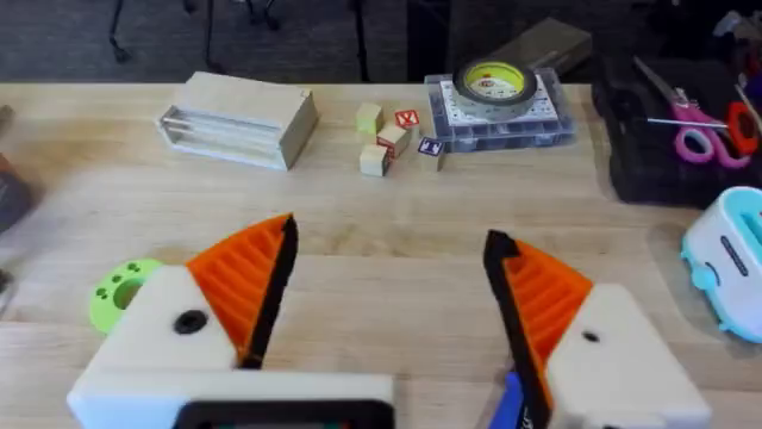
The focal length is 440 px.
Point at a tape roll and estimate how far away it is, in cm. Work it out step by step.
Pixel: (493, 82)
Opposite edges: (456, 70), (532, 97)
Apparent size = sqrt((532 - 456)**2 + (97 - 70)**2) = 81 px
Real size ~ 11.0 cm
Depth = focal length * real size / apparent size = 440 * 11.0 / 81 = 59.8 cm
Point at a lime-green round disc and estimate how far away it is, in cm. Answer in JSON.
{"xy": [114, 291], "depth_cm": 46.9}
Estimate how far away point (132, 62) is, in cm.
230.5
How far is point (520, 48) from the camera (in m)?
2.042
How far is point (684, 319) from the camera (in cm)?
44.9
